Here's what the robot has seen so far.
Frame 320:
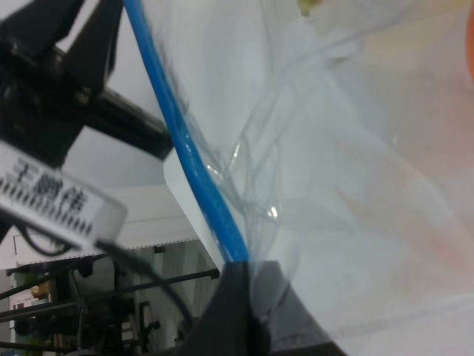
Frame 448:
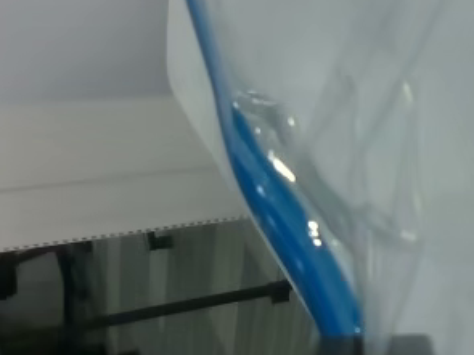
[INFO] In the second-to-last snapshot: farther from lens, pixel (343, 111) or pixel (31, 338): pixel (31, 338)
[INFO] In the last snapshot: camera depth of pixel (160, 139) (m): 1.3
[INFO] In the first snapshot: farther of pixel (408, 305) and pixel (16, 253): pixel (16, 253)
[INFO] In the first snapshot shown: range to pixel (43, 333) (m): 3.1
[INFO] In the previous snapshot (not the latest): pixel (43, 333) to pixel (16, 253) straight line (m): 2.2
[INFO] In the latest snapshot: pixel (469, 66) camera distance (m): 0.3
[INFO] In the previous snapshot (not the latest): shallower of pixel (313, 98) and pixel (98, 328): pixel (313, 98)
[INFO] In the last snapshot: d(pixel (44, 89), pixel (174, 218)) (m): 0.7
